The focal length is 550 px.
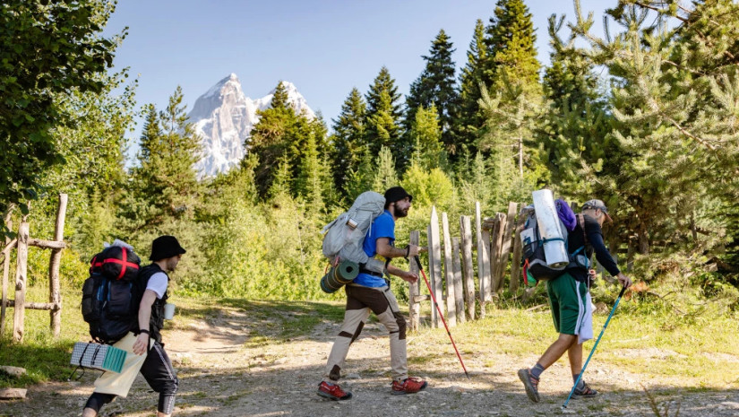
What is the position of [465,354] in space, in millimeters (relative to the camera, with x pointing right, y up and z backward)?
(1306, -1989, -7535)

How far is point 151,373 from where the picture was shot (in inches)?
167

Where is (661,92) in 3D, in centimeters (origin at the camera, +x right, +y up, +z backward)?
(456, 181, -864)

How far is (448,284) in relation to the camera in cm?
966

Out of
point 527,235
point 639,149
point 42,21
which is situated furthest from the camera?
point 639,149

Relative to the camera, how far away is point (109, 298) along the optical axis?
4.00 meters

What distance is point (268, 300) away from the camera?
56.2ft

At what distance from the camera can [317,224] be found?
3959 cm

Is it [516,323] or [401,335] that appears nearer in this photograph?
[401,335]

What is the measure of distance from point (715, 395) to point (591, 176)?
4921 mm

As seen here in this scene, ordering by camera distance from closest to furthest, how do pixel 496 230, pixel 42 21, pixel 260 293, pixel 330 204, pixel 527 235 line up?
pixel 527 235 < pixel 42 21 < pixel 496 230 < pixel 260 293 < pixel 330 204

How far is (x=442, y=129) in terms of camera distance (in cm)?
5169

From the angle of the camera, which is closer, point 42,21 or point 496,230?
point 42,21

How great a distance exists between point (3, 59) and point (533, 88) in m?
29.5

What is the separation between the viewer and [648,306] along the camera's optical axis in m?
9.53

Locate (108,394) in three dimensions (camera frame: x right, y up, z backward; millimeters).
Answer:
(-1906, -1356, -4043)

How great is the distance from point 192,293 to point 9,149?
15490 mm

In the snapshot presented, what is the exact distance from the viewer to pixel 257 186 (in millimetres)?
57656

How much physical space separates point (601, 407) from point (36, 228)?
56.9ft

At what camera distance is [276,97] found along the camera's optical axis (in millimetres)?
62562

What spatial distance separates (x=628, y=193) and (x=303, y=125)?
161 ft

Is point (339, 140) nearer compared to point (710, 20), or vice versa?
point (710, 20)

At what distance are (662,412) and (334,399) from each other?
2937 mm
